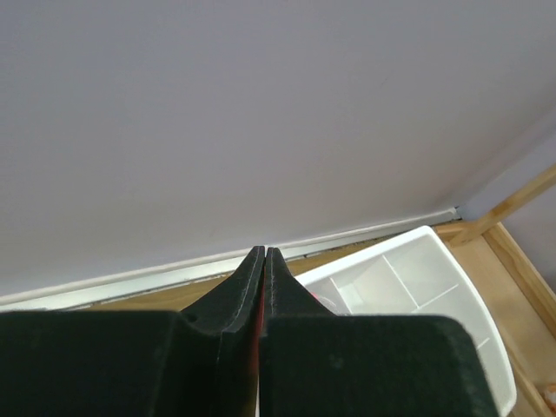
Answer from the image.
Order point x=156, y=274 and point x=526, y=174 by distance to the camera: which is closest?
Point x=156, y=274.
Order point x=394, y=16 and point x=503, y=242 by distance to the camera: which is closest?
Point x=394, y=16.
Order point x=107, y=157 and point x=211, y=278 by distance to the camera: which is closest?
Point x=107, y=157.
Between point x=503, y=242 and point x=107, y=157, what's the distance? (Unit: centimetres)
81.4 cm.
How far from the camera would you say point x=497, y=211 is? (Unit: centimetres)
65.1 cm.
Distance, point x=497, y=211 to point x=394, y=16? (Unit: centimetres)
51.3 cm.
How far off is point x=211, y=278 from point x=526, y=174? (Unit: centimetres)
68.6 cm.
